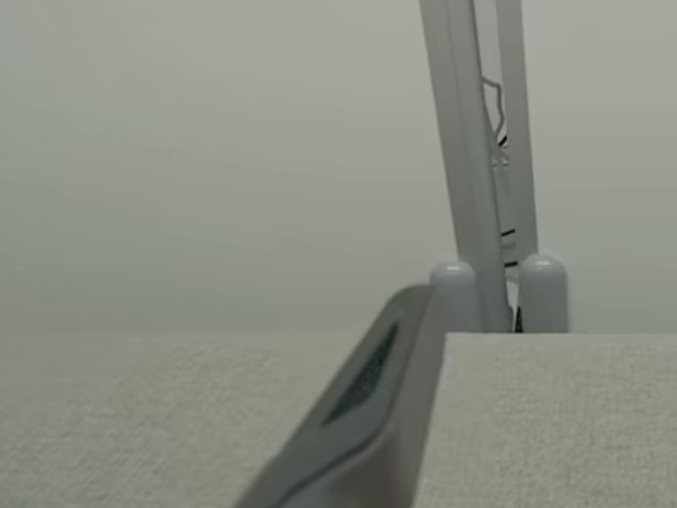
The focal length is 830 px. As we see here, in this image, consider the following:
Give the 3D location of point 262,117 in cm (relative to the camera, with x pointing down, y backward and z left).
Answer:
(-10.3, -66.2, 5.3)

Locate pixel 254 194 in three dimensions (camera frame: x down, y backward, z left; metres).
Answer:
(-0.047, -0.697, 0.061)

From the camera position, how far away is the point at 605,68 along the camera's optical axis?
1.861ft

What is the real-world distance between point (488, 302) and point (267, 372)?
0.31 metres

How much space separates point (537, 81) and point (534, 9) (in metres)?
0.05

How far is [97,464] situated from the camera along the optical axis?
1.232ft

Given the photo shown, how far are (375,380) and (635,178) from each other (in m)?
0.55

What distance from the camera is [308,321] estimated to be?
29.18 inches

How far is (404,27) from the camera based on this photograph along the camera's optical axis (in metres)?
0.60

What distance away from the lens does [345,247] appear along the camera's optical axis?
2.285 feet

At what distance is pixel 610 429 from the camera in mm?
316

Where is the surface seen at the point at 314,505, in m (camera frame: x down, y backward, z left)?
(0.023, -0.082, 0.002)

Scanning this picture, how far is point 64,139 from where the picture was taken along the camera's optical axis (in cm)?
72.2

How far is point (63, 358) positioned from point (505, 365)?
8.63 inches

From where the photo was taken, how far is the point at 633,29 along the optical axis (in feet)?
1.79

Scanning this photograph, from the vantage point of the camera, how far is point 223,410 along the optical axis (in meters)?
0.39

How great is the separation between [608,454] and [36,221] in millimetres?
582
